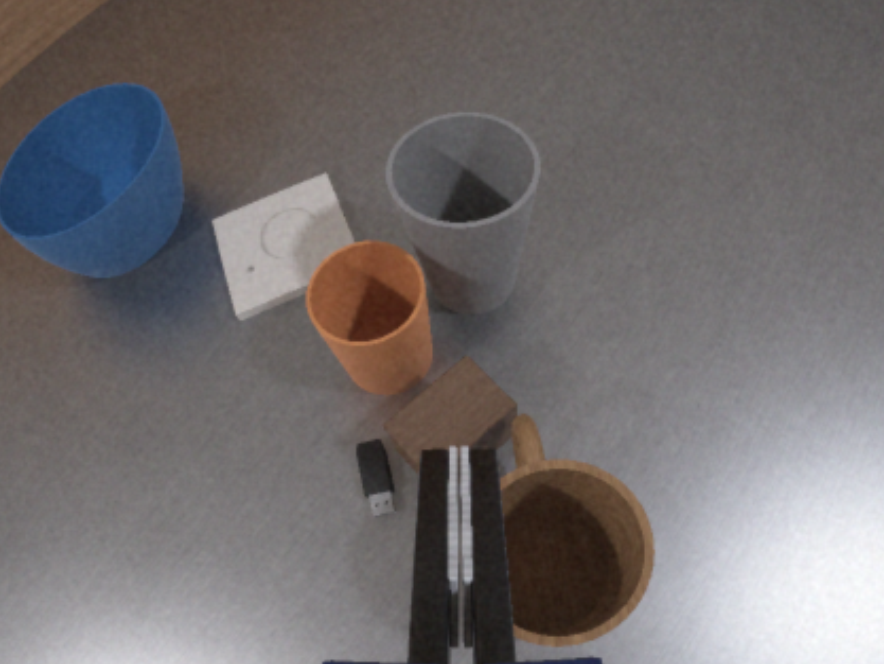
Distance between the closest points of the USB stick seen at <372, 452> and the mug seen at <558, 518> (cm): 4.9
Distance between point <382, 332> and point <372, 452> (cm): 7.9
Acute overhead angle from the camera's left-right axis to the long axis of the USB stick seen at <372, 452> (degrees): 77
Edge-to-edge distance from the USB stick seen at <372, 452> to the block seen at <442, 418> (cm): 0.6
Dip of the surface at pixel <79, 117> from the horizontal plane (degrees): 84
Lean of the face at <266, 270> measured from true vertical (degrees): 89
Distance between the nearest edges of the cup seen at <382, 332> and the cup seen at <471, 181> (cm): 0.7
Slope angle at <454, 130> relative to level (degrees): 83
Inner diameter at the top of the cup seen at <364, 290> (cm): 5.7
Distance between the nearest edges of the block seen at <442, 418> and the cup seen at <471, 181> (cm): 4.4
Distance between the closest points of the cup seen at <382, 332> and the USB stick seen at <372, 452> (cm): 2.9
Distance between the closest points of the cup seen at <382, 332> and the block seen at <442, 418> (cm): 2.2
